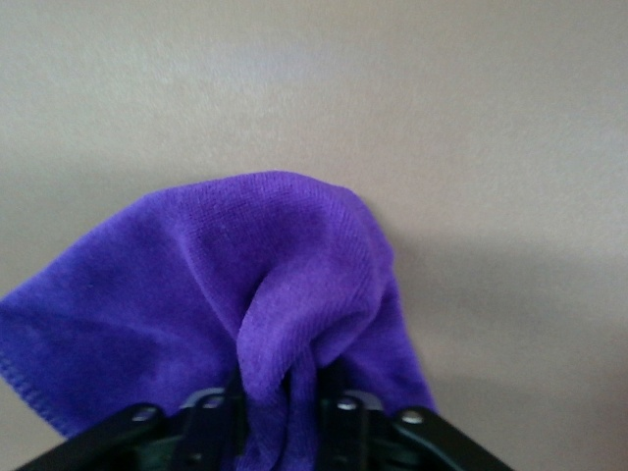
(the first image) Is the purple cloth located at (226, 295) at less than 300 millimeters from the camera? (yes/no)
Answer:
yes
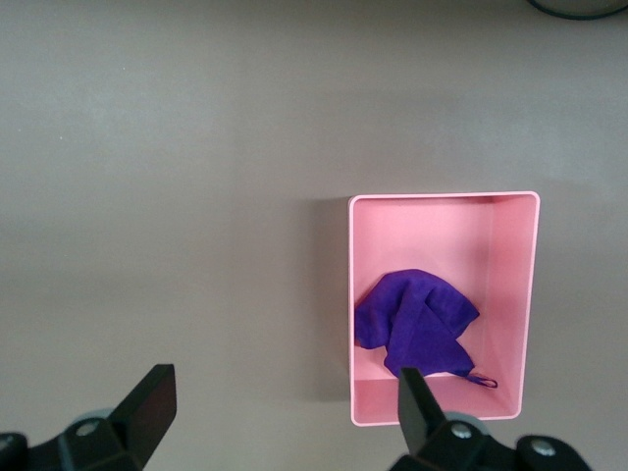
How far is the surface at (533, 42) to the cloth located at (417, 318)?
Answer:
Close to 433 millimeters.
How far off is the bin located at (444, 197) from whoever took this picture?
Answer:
Its depth is about 521 millimeters.
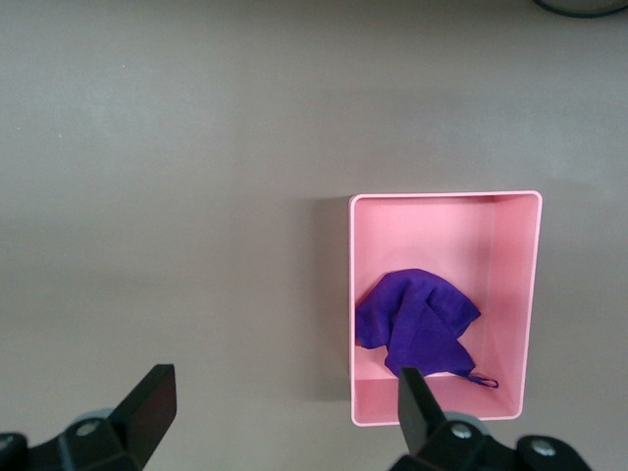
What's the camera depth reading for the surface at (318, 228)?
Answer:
Roughly 573 millimeters from the viewpoint.
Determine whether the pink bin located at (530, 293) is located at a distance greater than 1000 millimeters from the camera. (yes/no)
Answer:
no
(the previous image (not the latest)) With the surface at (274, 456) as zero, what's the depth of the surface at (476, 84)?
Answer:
About -101 millimeters.
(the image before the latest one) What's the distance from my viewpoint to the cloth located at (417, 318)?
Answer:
Close to 573 millimeters.
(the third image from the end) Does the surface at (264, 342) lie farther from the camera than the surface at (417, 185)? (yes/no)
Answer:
no
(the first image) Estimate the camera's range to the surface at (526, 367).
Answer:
About 157 millimeters from the camera.
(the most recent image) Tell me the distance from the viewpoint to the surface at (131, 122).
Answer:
It's roughly 534 millimeters from the lens.
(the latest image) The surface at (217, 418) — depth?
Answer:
Its depth is about 628 millimeters.
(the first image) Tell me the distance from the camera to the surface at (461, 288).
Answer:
The camera is 154 millimeters from the surface at (461, 288).
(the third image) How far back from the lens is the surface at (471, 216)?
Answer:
About 578 millimeters.
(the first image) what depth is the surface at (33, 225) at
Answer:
It's about 162 millimeters away.
